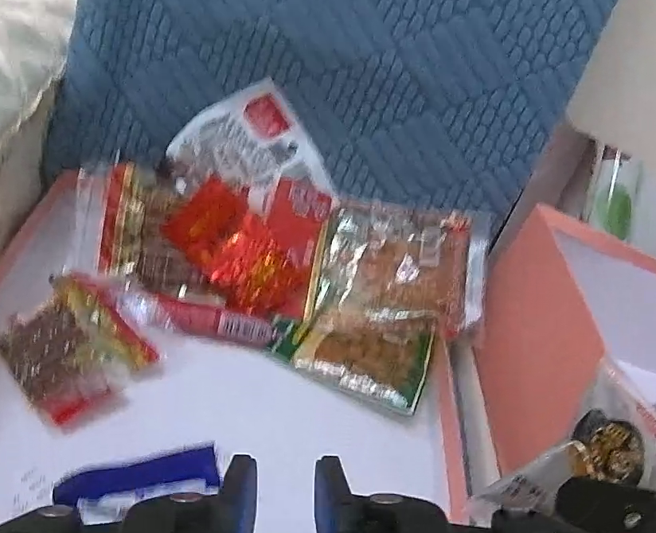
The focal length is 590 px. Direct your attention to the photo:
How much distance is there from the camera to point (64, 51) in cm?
37.6

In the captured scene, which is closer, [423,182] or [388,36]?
[388,36]

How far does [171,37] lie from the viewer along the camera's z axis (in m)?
0.379

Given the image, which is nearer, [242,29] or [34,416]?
[34,416]

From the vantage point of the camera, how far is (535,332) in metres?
0.400

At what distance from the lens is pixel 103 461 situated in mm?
293

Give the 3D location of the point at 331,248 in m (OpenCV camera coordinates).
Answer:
(0.003, -0.013, 0.449)

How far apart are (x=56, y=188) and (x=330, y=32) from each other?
0.219 m

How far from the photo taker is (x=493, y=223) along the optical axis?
457mm

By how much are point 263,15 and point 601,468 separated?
1.071ft

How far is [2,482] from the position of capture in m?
0.260

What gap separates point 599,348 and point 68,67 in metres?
0.377

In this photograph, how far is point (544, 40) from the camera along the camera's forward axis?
38.0cm

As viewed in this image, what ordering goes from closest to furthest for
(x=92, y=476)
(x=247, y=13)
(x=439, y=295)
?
(x=92, y=476), (x=247, y=13), (x=439, y=295)

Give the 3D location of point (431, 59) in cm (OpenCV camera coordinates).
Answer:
(7.1, -14.2, 39.5)

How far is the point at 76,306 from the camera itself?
0.346 m

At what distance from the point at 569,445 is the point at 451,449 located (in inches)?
6.91

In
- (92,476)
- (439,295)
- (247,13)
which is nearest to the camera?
(92,476)

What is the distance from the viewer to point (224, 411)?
34.9 cm

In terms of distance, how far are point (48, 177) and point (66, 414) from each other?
0.625 feet

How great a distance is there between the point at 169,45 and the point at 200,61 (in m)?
0.024

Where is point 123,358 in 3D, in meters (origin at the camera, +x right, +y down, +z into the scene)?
(-0.118, 0.051, 0.336)

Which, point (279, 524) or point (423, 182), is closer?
point (279, 524)
